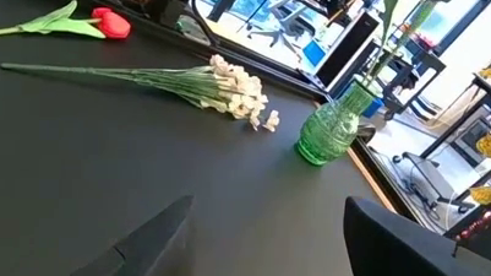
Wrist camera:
Width across the vase, please. Use metres. Just the number. Answer: 0.067
Check the length of the vase. Use metres. Just the number. Answer: 0.131
